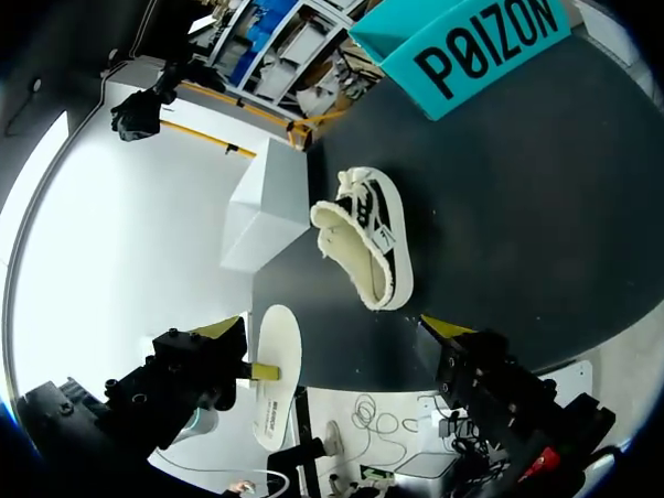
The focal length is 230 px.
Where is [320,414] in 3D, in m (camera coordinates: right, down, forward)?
(-0.088, 1.268, 1.445)

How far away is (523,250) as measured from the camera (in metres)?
0.21

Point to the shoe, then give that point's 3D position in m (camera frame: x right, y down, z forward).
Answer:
[364, 237], at (0.043, -0.015, 0.304)

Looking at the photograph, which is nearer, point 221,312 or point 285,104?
point 221,312

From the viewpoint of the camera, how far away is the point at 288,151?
662mm

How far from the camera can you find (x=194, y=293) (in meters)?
1.35

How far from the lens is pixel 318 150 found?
0.66 metres

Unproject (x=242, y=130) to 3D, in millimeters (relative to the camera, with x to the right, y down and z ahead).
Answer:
(-884, -1154, 1949)

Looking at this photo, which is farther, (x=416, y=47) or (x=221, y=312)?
(x=221, y=312)

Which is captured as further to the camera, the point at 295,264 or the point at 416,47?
the point at 295,264

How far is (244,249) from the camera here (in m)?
0.66

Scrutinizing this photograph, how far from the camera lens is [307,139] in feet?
7.28

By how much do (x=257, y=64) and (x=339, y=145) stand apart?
6.711 feet

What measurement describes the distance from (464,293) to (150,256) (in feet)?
5.54

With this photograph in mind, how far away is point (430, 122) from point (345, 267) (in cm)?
29.9

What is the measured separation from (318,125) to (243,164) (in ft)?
3.04

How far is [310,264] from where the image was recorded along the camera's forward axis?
1.822 ft

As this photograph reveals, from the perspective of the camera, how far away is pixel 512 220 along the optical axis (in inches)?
8.78
